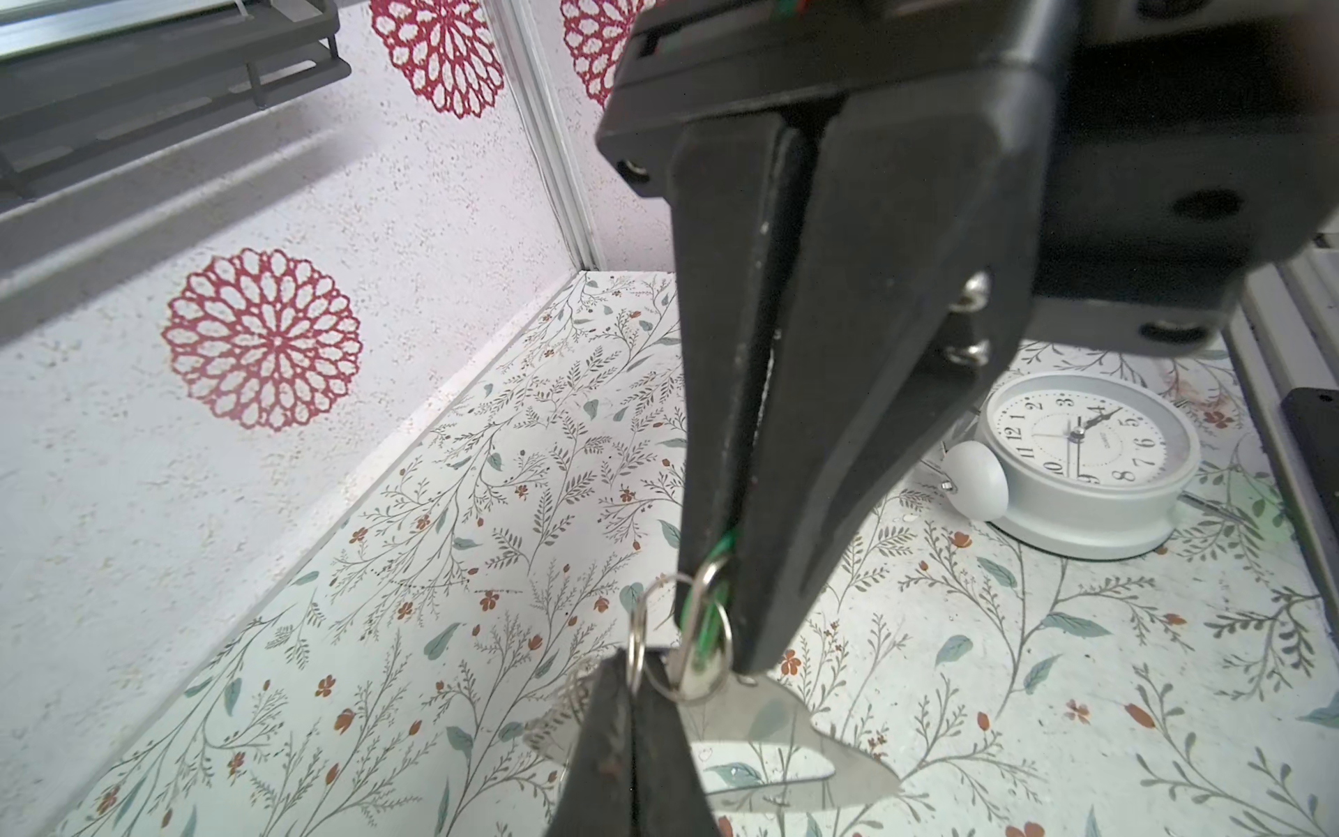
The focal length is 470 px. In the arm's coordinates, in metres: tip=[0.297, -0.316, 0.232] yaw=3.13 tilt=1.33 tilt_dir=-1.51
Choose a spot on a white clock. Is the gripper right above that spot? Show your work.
White clock: pixel (1076, 469)
Going straight down, the gripper lands: below the picture
Gap right in the picture: about 0.235 m
Gap up in the picture: about 0.153 m
Picture right, in the arm's axes = (cos(yaw), sin(yaw)) = (cos(3.13), sin(3.13)) = (-1.000, 0.012)
Picture up, in the arm's axes = (-sin(yaw), cos(yaw)) = (-0.012, -1.000)
Move = gap right * picture right + gap up * picture up = 0.235 * (-1.000, 0.012) + 0.153 * (-0.012, -1.000) = (-0.237, -0.150) m
Target = tip + move = (0.297, -0.316) + (-0.237, -0.150) = (0.060, -0.466) m
Distance to move = sqrt((-0.237)^2 + (-0.150)^2) = 0.280 m
Lined up (within 0.02 m)? 0.280 >= 0.02, so no
